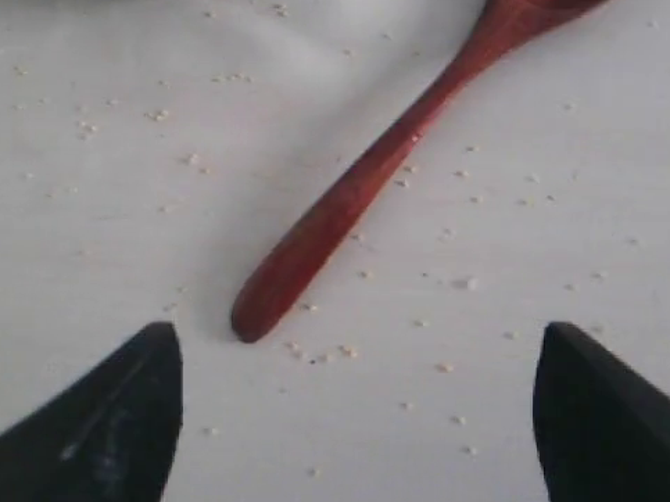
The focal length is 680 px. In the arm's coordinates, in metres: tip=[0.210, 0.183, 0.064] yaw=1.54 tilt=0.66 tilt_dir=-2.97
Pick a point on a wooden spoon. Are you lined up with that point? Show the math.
Wooden spoon: pixel (397, 150)
Where the gripper would land if lowered straight down: (396, 378)
Gap right in the picture ≈ 0.001 m
Gap up in the picture ≈ 0.065 m
Picture right, in the arm's axes = (cos(yaw), sin(yaw)) = (cos(1.54), sin(1.54)) = (0.031, 1.000)
Picture up, in the arm's axes = (-sin(yaw), cos(yaw)) = (-1.000, 0.031)
Move = gap right × picture right + gap up × picture up = 0.001 × (0.031, 1.000) + 0.065 × (-1.000, 0.031) = (-0.065, 0.003) m
Goal = tip + move = (0.210, 0.183) + (-0.065, 0.003) = (0.145, 0.186) m
Distance to move = √((-0.065)² + 0.003²) = 0.065 m
Lined up (within 0.02 m)? 0.065 ≥ 0.02, so no
